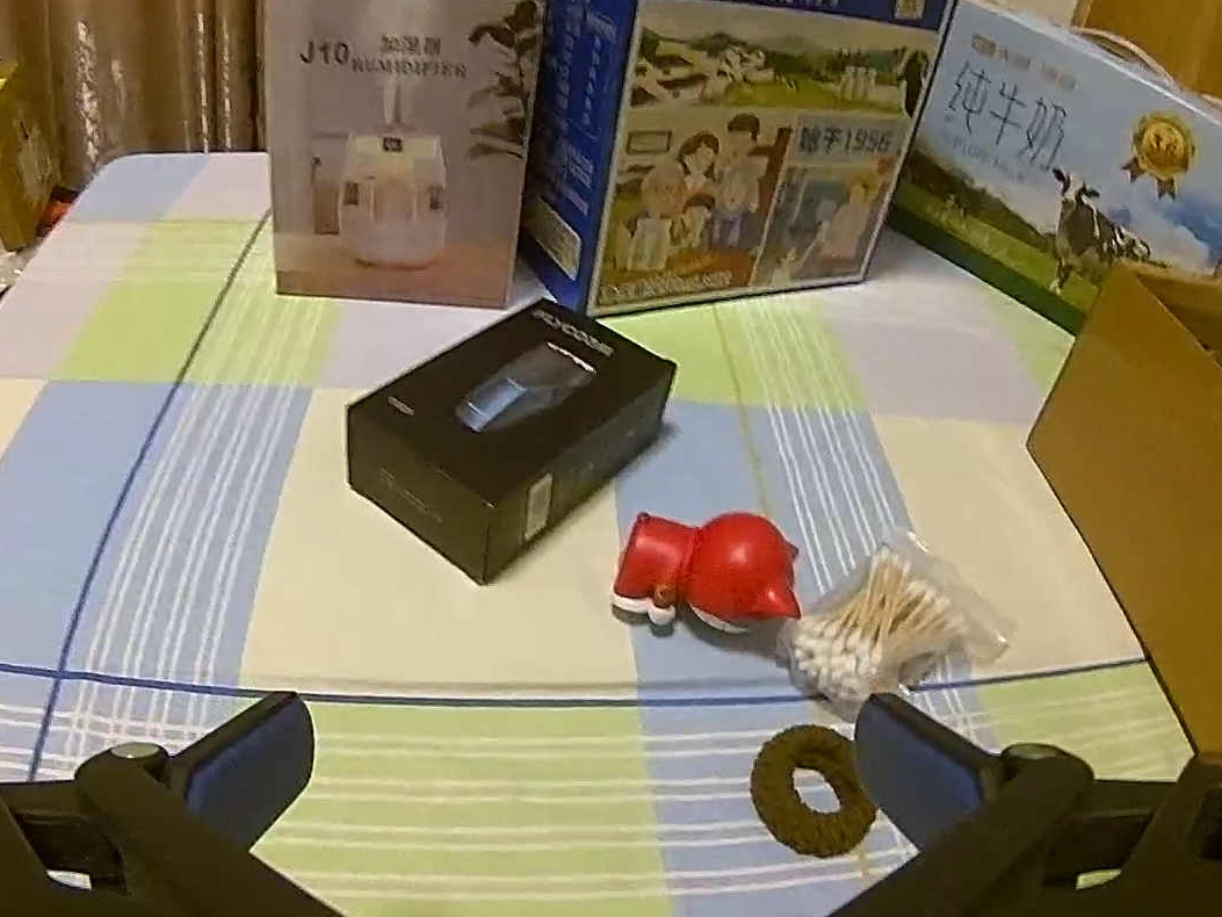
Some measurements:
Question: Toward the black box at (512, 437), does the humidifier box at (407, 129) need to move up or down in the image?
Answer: down

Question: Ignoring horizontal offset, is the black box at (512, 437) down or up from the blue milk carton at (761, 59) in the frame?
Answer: down

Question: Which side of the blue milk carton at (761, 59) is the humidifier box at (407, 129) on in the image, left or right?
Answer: left

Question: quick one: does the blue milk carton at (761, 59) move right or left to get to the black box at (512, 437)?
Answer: left

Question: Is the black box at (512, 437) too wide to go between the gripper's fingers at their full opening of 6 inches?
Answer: No

